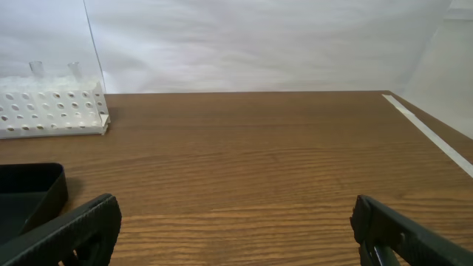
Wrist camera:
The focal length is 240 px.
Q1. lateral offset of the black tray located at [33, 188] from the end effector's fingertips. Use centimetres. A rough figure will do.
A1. Left by 27 cm

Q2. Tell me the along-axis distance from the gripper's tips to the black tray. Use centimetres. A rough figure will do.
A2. 17 cm

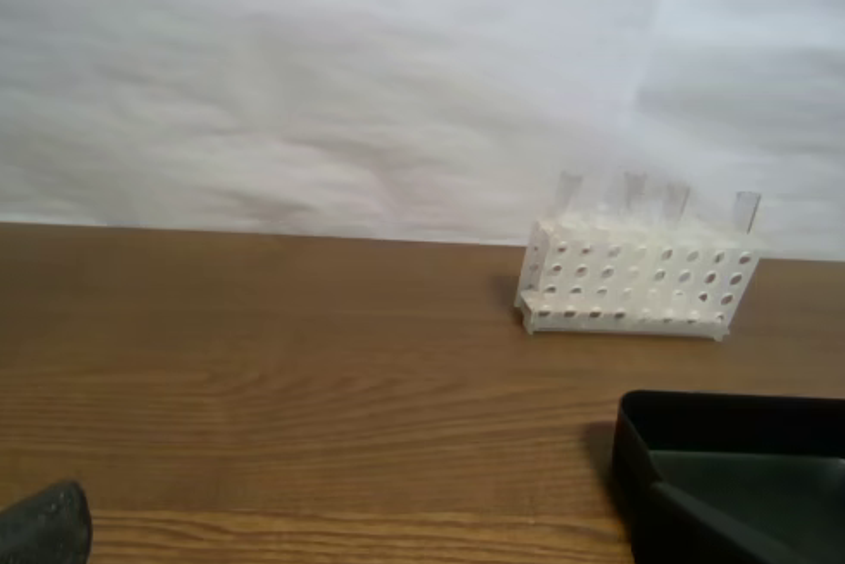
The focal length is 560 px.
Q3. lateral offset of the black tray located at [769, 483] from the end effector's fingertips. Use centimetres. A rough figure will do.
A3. Right by 24 cm

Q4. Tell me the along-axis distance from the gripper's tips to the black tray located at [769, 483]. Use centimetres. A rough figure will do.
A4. 20 cm

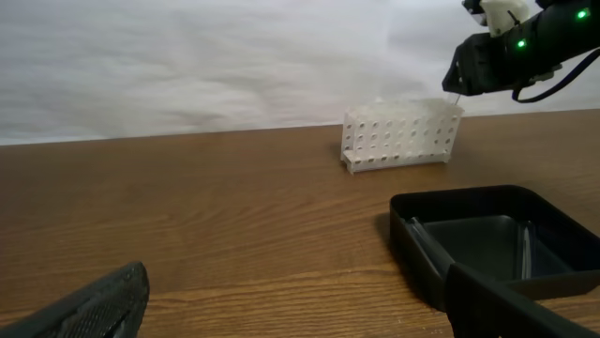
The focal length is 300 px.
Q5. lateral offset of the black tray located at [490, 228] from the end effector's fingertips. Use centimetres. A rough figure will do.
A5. Right by 22 cm

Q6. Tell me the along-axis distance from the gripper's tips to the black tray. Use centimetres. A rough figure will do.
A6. 24 cm

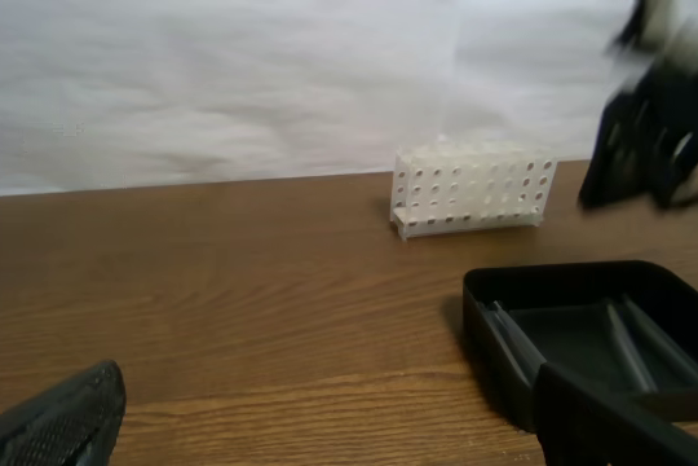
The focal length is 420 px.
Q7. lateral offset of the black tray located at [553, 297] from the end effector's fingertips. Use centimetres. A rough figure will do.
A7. Right by 19 cm

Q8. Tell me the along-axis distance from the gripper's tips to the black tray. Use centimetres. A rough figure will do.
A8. 25 cm

